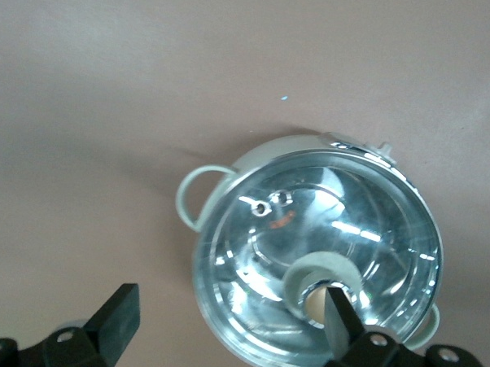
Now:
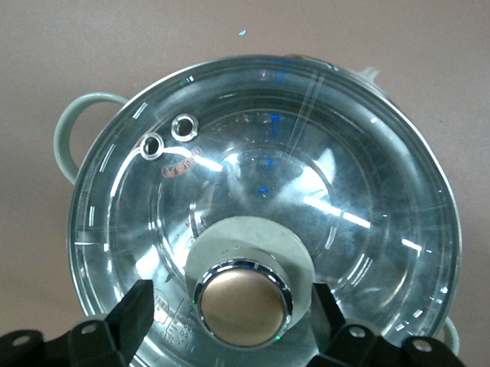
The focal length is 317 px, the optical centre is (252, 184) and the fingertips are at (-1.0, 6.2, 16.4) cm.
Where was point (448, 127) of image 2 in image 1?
[431, 166]
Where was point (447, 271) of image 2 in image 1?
[433, 270]
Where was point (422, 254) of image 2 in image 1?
[416, 259]
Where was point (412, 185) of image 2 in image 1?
[408, 215]
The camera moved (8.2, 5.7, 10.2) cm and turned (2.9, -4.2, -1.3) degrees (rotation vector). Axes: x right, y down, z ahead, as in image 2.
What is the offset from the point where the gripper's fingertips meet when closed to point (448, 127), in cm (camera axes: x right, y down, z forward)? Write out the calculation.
Same point in image 1: (431, 166)
Lens distortion: small
Without the rotation = (431, 166) rotated by (-2.9, 4.2, 1.3) degrees = (463, 186)
Disparity in y = 186 - 127 = 59 px
Pixels from centre = 186 - 184 = 2 px
Depth = (focal length * move down - pixels from centre * move ahead) / disparity = (317 * 5.7 - 2 * 10.2) / 59 = (1806.9 - 20.4) / 59 = 1786.5 / 59 = 30.3 cm
Right of the camera ≈ 19.0 cm
Down from the camera ≈ -5.5 cm
From the fingertips = (right, down, depth) - fingertips = (19.0, -5.5, 30.3) - (-1.0, 6.2, 16.4) = (20.0, -11.7, 13.9) cm
Is that point where the fingertips would close? no
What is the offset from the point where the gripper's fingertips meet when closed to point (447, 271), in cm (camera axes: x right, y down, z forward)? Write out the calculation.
Same point in image 1: (433, 270)
Lens distortion: small, but the shift is too small to rely on once the turn is undone
Depth ≈ 17.4 cm
Right of the camera ≈ 10.8 cm
Down from the camera ≈ 4.9 cm
From the fingertips = (right, down, depth) - fingertips = (10.8, 4.9, 17.4) - (-1.0, 6.2, 16.4) = (11.8, -1.3, 1.0) cm
Is that point where the fingertips would close? no
